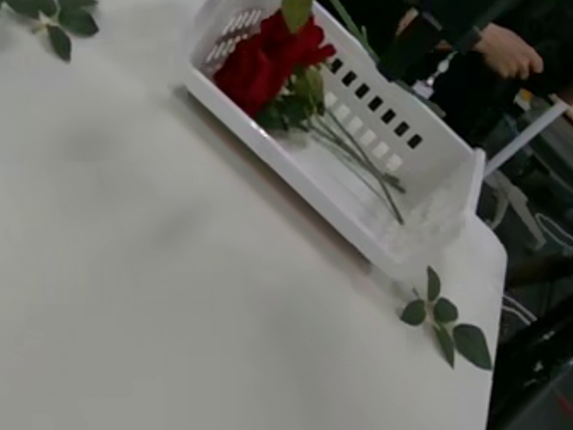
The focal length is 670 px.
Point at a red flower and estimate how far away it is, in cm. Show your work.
Position in the image: (256, 72)
Edge pixels: (252, 36), (287, 80)
Size in pixels = √((287 - 252)² + (80 - 36)²) = 56 px
Real size ≈ 6.4 cm
Distance from the camera = focal length · real size / size in pixels = 670 · 6.4 / 56 = 76.6 cm
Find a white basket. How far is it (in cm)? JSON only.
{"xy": [440, 178], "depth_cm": 91.3}
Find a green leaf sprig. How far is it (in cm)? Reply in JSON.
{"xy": [440, 314], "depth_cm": 78.3}
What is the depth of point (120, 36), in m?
0.76
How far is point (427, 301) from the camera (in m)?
0.79
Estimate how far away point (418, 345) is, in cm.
72.3
